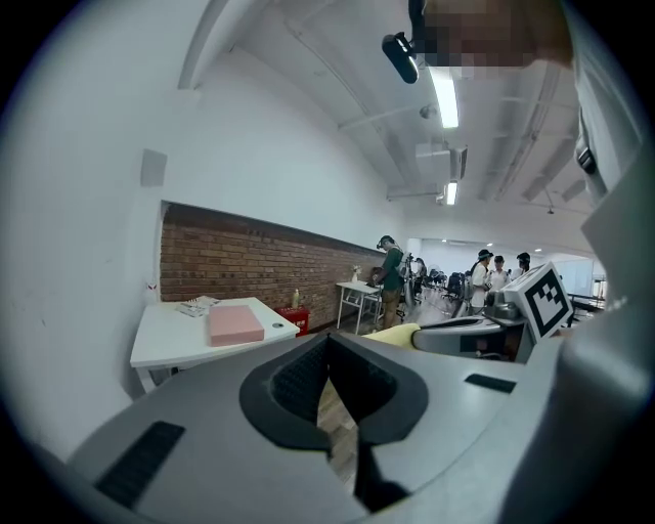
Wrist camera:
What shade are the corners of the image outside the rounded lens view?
Black or very dark
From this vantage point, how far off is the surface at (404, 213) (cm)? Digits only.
475
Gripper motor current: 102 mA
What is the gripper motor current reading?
The gripper motor current is 102 mA.
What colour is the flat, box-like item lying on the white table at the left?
Pink
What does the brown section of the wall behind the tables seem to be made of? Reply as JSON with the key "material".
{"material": "brick"}
